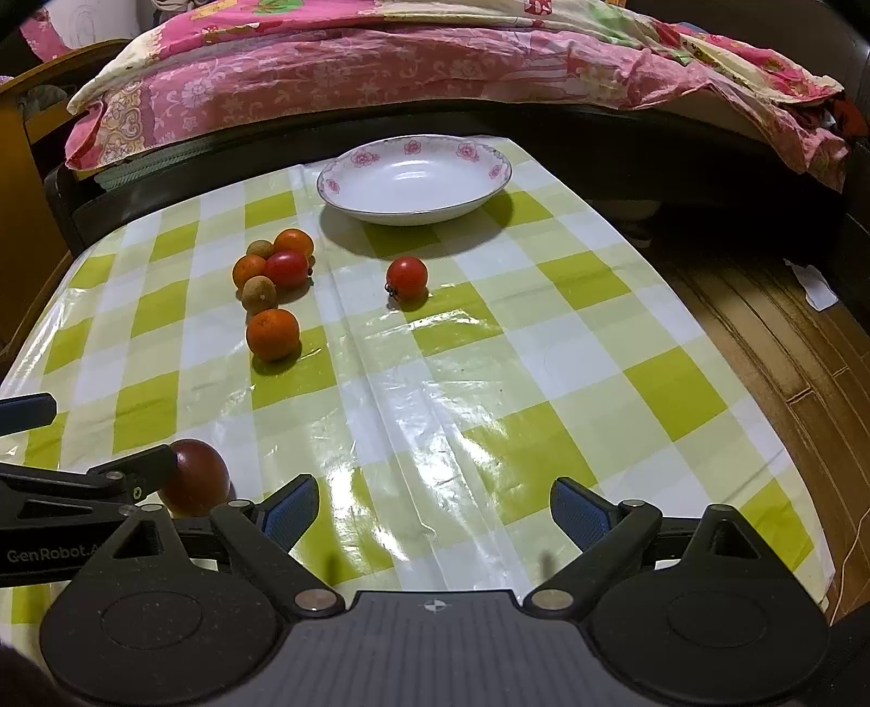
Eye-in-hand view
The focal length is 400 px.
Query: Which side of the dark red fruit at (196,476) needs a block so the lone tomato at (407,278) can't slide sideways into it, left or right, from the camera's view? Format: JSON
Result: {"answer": "right"}
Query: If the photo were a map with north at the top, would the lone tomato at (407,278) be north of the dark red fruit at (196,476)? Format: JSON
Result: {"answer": "yes"}
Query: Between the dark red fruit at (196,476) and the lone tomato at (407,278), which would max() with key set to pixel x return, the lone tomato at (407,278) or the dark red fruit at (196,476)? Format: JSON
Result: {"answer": "the lone tomato"}
